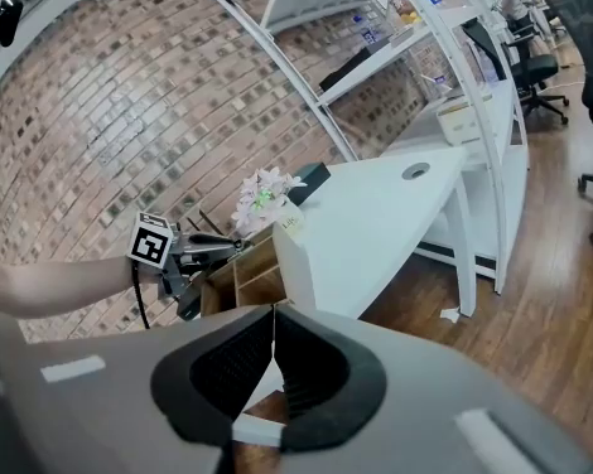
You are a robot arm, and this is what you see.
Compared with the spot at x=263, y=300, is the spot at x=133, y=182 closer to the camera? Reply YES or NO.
NO.

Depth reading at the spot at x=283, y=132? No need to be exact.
73 centimeters.

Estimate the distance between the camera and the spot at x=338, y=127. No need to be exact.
75 centimeters.

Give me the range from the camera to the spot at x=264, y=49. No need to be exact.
60 centimeters.

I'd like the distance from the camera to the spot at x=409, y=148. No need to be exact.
76 centimeters.

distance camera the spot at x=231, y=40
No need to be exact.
54 centimeters.

